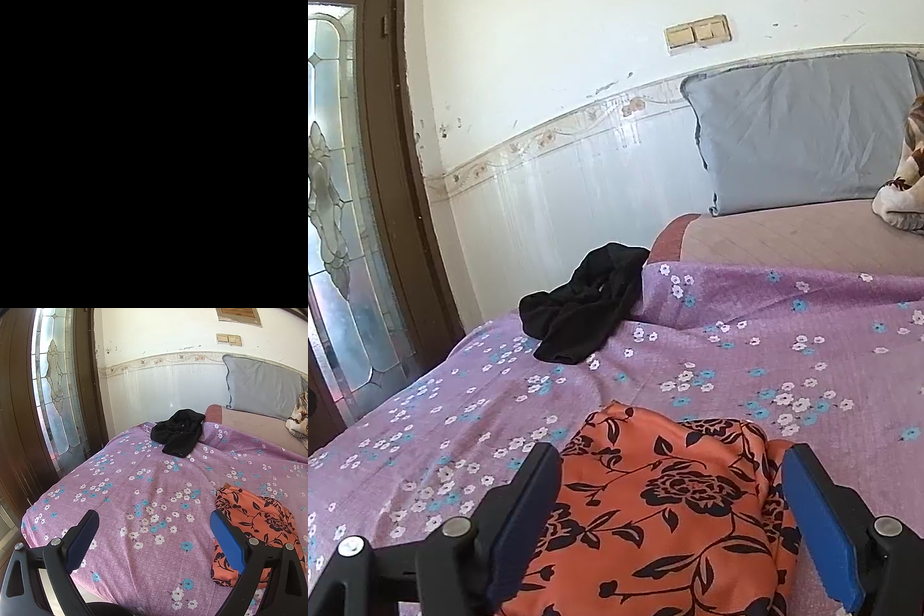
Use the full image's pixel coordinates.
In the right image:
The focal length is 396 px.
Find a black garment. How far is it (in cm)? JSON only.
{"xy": [584, 306], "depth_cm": 79.2}
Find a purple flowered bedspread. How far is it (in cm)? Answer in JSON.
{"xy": [886, 402], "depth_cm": 40.3}
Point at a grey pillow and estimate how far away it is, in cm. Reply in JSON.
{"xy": [803, 126], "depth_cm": 73.6}
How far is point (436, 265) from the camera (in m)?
1.228
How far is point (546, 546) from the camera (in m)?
0.223
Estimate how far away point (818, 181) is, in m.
0.751
